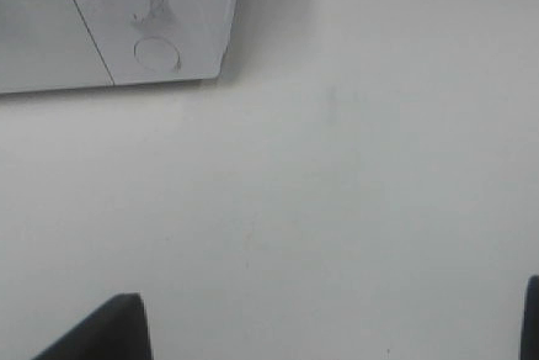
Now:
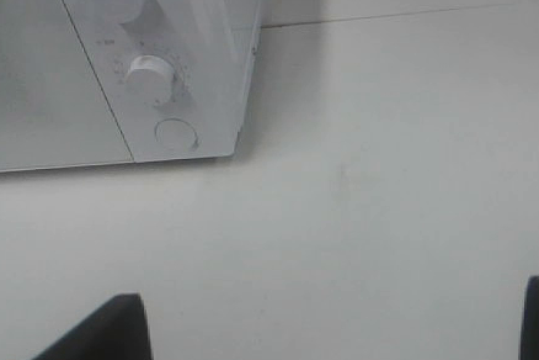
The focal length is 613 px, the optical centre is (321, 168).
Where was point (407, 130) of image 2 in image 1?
[402, 50]
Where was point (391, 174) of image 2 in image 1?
[385, 96]
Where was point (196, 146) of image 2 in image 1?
[178, 66]
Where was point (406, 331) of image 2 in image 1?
[398, 256]
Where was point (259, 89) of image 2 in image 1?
[245, 6]
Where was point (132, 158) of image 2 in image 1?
[111, 80]
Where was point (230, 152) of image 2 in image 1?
[215, 74]
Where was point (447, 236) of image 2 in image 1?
[442, 160]
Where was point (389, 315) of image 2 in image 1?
[381, 240]
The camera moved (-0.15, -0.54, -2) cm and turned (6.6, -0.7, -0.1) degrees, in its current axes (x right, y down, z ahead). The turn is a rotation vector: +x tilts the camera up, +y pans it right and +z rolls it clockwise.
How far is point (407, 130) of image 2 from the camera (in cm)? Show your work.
Match in image 1: (402, 50)
Lens distortion: small
Without the rotation = (402, 50) rotated by (-6.6, 0.7, 0.1) degrees = (408, 122)
Shift in y = 122 - 130 = -8 px, too small to triangulate
Depth by eye ≈ 58.1 cm
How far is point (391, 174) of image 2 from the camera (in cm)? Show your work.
Match in image 1: (385, 96)
Lens distortion: small
Without the rotation = (385, 96) rotated by (-6.6, 0.7, 0.1) degrees = (392, 167)
Shift in y = 167 - 174 = -7 px, too small to triangulate
Depth by eye ≈ 53.9 cm
